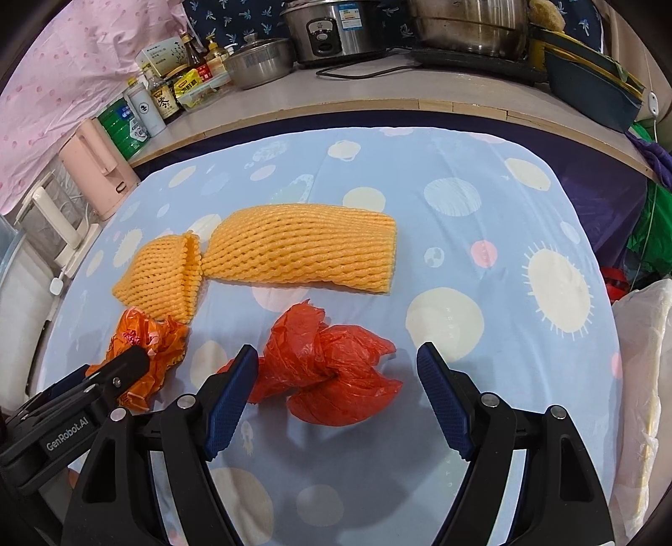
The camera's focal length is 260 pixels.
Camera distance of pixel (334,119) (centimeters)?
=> Its depth is about 29.4 cm.
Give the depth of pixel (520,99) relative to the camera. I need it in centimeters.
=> 23.7 cm from the camera.
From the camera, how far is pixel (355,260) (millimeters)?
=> It's 145 mm away.
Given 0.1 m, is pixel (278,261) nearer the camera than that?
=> no
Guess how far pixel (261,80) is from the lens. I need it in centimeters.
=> Looks like 47.7 cm.
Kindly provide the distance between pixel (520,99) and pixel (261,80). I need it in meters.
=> They're about 0.562 m apart.
